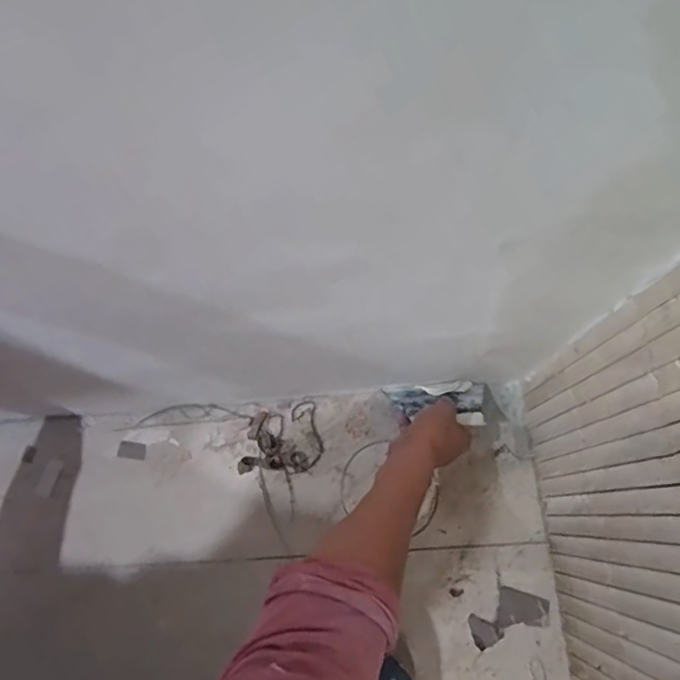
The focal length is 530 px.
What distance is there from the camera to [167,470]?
0.71 m

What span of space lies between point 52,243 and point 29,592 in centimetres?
55.3

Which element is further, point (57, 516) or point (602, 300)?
point (57, 516)

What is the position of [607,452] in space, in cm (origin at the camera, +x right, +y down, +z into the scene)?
(25.5, 10.8, 50.7)

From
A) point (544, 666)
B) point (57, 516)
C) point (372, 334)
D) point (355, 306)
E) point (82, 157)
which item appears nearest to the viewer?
point (82, 157)

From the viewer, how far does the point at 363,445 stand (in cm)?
70.9

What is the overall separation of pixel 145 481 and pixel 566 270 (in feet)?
1.91

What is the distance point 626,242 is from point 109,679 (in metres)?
0.69

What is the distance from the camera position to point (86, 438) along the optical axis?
724 millimetres

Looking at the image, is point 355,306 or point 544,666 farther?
point 544,666

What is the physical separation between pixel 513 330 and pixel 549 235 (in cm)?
19.0

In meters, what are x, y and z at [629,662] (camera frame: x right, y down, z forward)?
(0.267, 0.298, 0.489)

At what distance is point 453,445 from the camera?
0.59 metres

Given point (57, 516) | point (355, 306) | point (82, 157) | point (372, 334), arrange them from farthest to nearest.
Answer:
point (57, 516) > point (372, 334) > point (355, 306) > point (82, 157)

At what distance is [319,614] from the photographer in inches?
14.63

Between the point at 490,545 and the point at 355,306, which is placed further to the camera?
the point at 490,545

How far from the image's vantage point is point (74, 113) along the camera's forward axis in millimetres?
267

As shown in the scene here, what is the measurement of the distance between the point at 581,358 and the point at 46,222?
0.48 m

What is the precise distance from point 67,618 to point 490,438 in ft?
1.90

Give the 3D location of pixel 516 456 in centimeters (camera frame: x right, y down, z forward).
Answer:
(23.1, 15.3, 69.7)

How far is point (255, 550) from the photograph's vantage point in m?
0.67

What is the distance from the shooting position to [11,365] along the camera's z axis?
0.52 metres

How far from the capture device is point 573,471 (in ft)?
1.90
